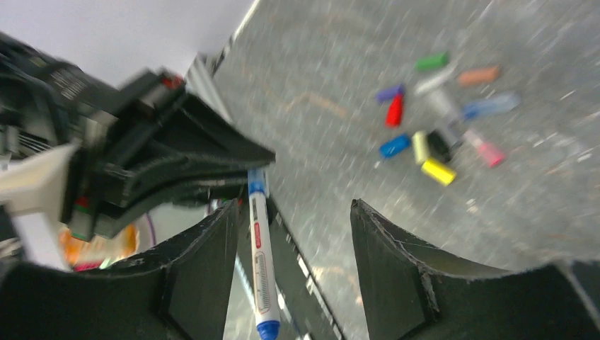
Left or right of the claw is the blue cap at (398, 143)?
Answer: right
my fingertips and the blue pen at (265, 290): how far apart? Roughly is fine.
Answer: approximately 5 centimeters
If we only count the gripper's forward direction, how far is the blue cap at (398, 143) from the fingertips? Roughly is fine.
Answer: approximately 15 centimeters
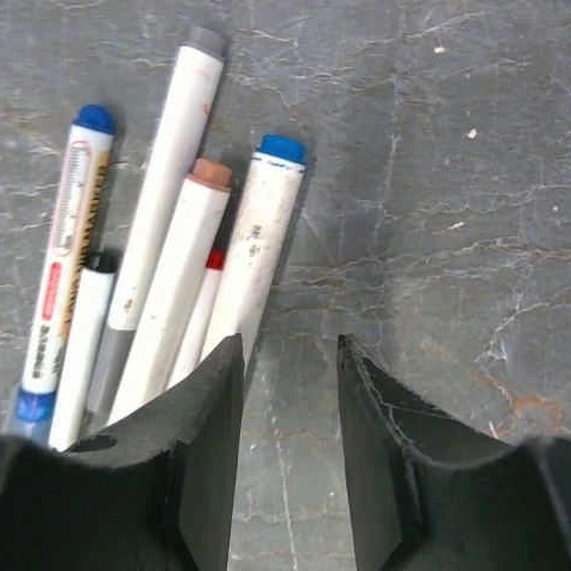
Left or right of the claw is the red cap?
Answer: left
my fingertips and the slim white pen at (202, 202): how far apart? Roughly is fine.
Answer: approximately 5 centimeters
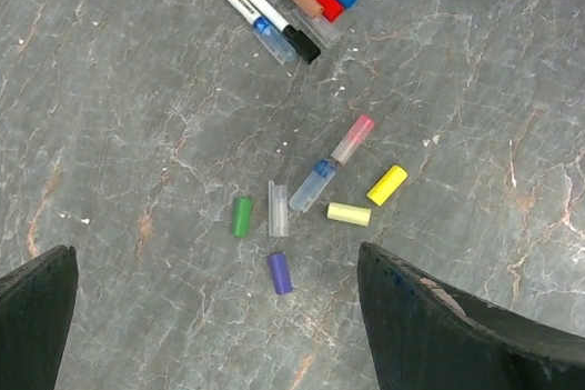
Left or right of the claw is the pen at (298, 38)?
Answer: right
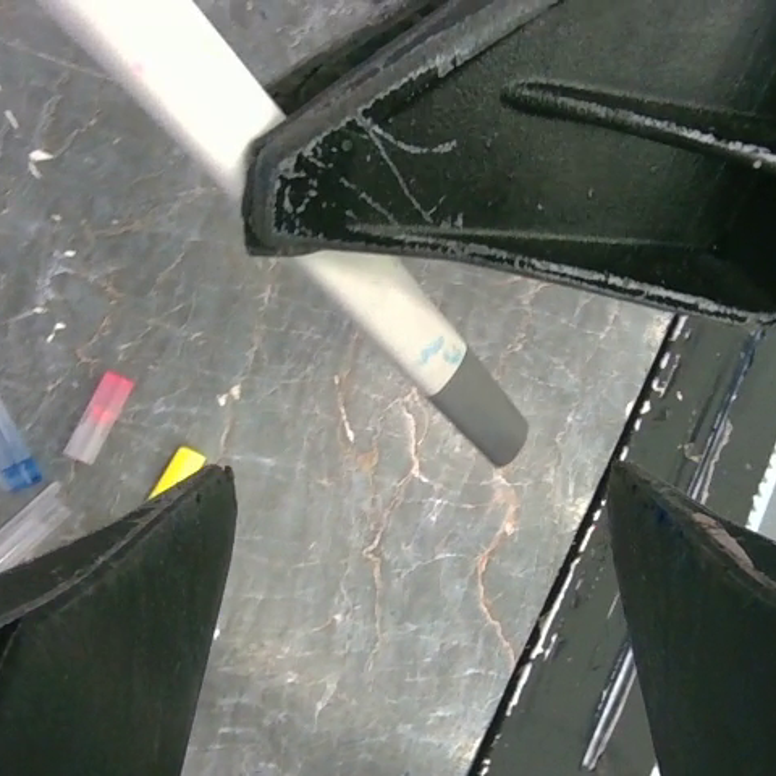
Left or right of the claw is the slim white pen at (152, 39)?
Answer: left
